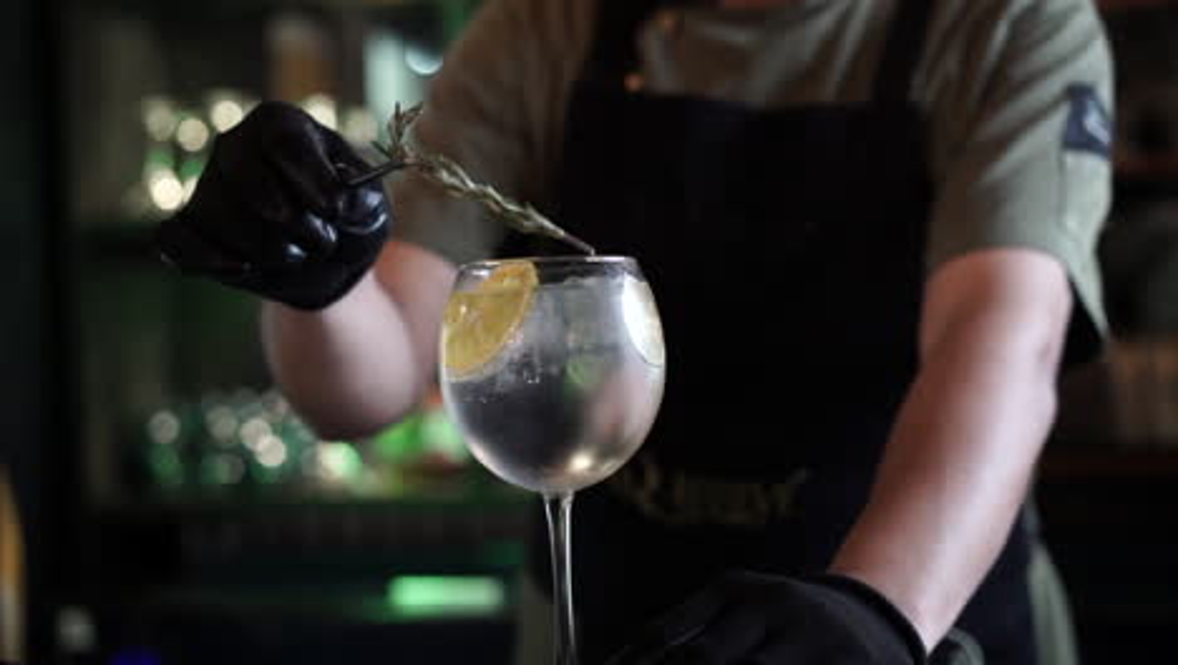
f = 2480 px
- Is the breadth of the black latex glove located at [280, 212] smaller than 8 in? (Y/N)
- Y.
- Let me know the length of the rosemary sprig located at [464, 182]. I need it in inches. A rough figure will do.
- About 4 in.
- Tell me which of the embroidered logo on sleeve located at [1088, 122] and the lemon slice located at [487, 316] is more distant from the lens.
- The embroidered logo on sleeve.
